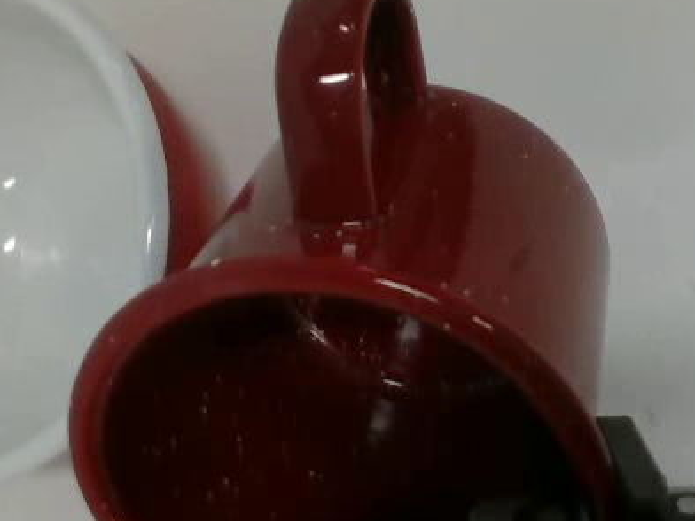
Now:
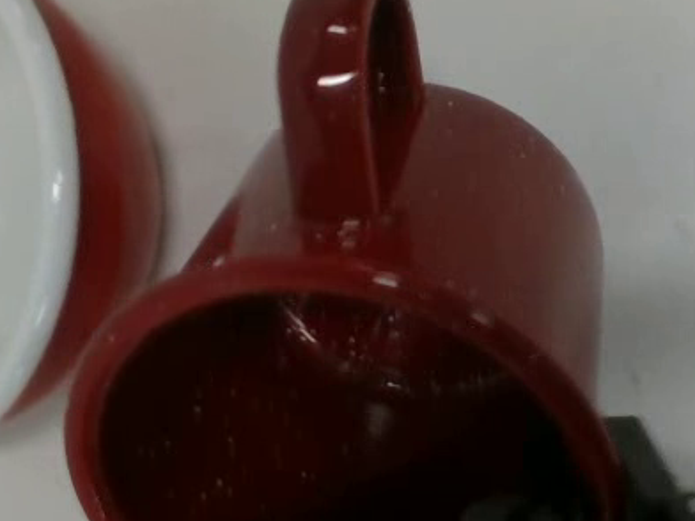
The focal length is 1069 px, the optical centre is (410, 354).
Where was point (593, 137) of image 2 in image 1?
[620, 202]
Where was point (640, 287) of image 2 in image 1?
[660, 336]
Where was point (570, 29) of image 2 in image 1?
[602, 107]
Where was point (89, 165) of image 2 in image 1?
[174, 211]
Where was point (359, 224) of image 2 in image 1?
moved
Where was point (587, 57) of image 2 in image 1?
[617, 132]
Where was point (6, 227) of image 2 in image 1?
[79, 265]
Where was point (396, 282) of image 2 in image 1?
moved
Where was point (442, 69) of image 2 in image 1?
hidden
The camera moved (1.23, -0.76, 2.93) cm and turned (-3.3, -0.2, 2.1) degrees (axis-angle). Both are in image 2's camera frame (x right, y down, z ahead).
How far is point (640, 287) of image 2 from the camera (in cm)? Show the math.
Match in image 1: (660, 336)
Lens distortion: small
Without the rotation = (660, 336) rotated by (3.3, 0.2, -2.1) degrees = (663, 265)
Parallax in x = 663 − 640 = 23 px
Pixels from centre = 663 − 410 = 253 px
Depth = (focal length × move right − pixels from centre × move ahead) / parallax = (1069 × 1.23 − 253 × 2.93) / 23 = (1314.87 − 741.29) / 23 = 573.58 / 23 = 24.9 cm
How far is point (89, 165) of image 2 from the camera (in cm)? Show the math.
Match in image 1: (174, 211)
Lens distortion: small
Without the rotation = (174, 211) rotated by (3.3, 0.2, -2.1) degrees = (170, 157)
Parallax in x = 170 − 89 = 81 px
Pixels from centre = 170 − 410 = -240 px
Depth = (focal length × move right − pixels from centre × move ahead) / parallax = (1069 × 1.23 − (-240) × 2.93) / 81 = (1314.87 − (-703.2)) / 81 = 2018.07 / 81 = 24.9 cm
